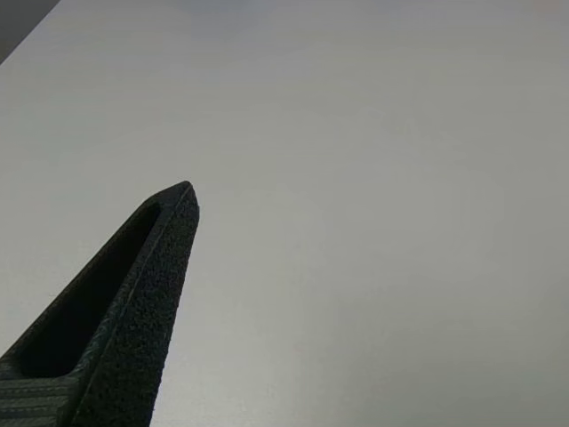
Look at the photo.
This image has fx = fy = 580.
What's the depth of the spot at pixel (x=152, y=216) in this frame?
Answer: Around 113 mm
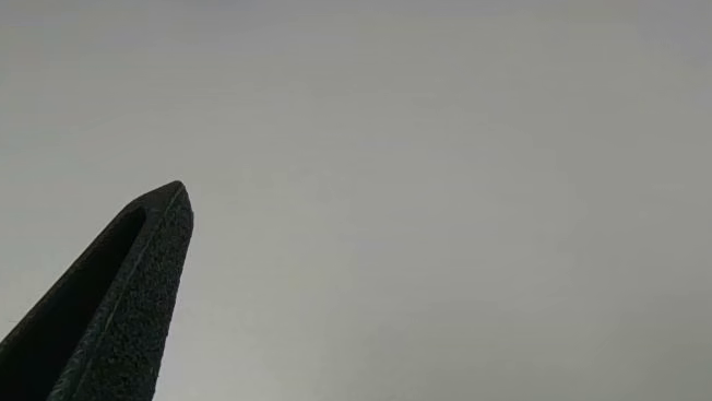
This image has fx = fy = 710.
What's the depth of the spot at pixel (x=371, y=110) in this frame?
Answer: Around 354 mm
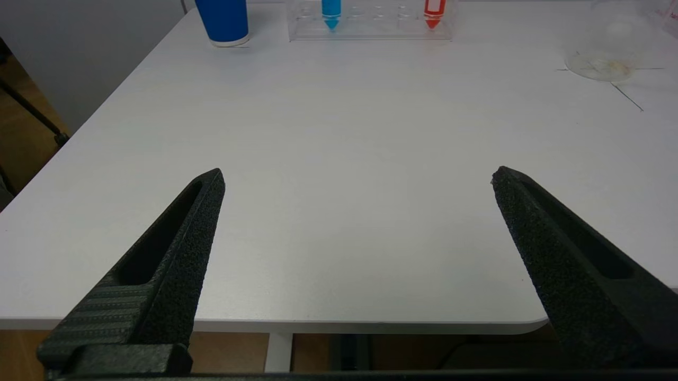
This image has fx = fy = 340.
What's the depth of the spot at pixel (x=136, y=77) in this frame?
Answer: Around 447 mm
